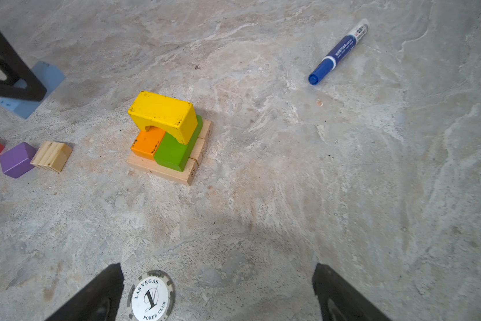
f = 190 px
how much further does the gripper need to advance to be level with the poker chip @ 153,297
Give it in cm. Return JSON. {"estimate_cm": 4.0}
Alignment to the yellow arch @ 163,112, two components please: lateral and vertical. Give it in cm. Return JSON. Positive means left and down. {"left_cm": 4.7, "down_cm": -4.6}
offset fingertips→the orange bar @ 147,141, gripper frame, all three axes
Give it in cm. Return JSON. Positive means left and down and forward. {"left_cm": 7.0, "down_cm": -1.5, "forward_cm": 13.4}
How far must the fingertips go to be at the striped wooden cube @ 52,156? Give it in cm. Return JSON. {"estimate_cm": 23.9}
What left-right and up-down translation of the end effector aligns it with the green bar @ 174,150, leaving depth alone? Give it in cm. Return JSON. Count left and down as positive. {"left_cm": 4.1, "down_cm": -1.0}
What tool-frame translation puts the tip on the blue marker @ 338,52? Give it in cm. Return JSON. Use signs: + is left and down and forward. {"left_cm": -16.2, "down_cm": -9.5, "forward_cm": 22.3}
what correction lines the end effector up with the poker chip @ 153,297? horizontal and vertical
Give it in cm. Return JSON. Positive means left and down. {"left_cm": 5.2, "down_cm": 8.3}
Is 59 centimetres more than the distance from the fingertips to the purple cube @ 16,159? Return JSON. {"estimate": true}
